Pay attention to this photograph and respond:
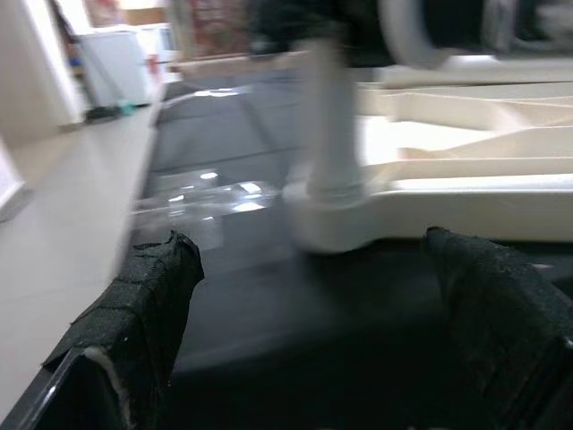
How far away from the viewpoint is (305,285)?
0.218 m

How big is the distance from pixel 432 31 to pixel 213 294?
173mm

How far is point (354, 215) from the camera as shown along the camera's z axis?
220 millimetres

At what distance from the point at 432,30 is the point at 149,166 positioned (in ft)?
1.106

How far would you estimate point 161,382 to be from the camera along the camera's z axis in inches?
3.05

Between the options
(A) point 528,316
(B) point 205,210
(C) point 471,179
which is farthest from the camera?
(B) point 205,210

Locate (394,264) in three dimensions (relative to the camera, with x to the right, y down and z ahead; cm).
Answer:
(6.7, 2.8, 22.7)

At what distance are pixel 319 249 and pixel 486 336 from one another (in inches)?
6.50

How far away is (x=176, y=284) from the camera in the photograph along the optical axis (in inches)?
3.35

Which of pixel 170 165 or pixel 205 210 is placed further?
pixel 170 165

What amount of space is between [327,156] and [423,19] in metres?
0.083

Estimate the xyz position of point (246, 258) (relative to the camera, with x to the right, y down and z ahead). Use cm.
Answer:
(-2.7, 2.6, 24.4)

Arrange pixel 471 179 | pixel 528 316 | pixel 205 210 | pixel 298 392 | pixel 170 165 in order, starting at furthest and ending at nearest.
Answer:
pixel 170 165 → pixel 205 210 → pixel 471 179 → pixel 298 392 → pixel 528 316

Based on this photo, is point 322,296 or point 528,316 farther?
point 322,296

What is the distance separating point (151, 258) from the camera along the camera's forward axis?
0.082m

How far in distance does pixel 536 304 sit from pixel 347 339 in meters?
0.133

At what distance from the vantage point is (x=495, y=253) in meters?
0.076

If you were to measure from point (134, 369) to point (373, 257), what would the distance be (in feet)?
0.618

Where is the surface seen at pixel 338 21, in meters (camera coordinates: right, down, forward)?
(0.022, -0.086, 0.156)

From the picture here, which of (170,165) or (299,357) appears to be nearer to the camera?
(299,357)

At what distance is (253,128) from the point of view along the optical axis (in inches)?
19.33

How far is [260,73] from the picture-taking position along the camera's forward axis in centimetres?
83.6

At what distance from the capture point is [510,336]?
0.068 meters
